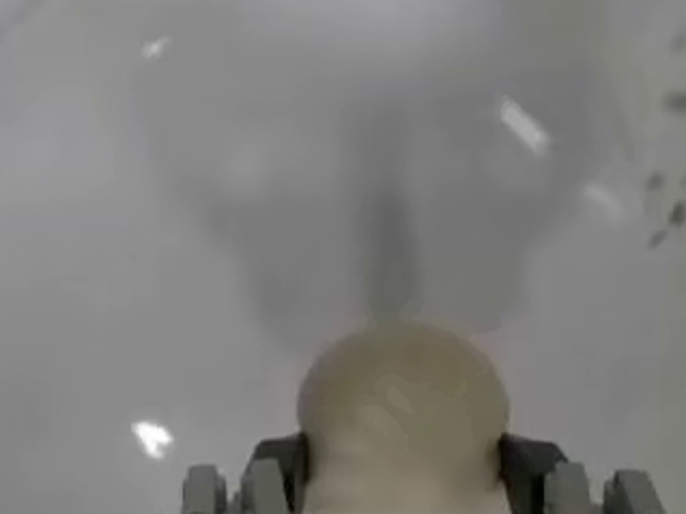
If you stretched a string from the surface at column 534, row 166 straight to the surface at column 16, row 29, how long would it be? Answer in millimeters. A rough figure will do. Answer: 223 millimetres
Estimate the distance between the camera and the surface at column 16, row 29. Answer in millimeters. A rough figure will do. Answer: 285 millimetres
how far away is the surface at column 534, row 166 from the camera in this shot
Answer in millimeters. A rough figure will do. Answer: 316 millimetres
